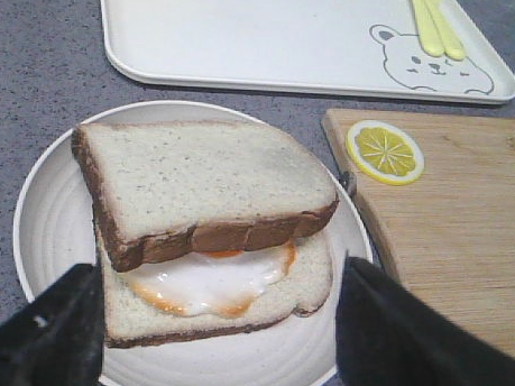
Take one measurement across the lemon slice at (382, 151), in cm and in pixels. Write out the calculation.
Real span ≈ 6.0 cm
Opposite edges: (346, 133), (424, 172)
Span in pixels = √((424 − 346)² + (172 − 133)²) = 87 px
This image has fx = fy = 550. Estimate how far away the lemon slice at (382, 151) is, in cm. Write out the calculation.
Distance from the camera = focal length × real span / span in pixels = 550 × 6.0 / 87 = 37.9 cm
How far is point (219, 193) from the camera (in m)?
0.292
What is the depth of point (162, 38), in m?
0.444
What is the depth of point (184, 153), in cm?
31.7
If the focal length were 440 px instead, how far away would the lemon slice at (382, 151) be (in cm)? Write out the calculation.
Distance from the camera = focal length × real span / span in pixels = 440 × 6.0 / 87 = 30.3 cm
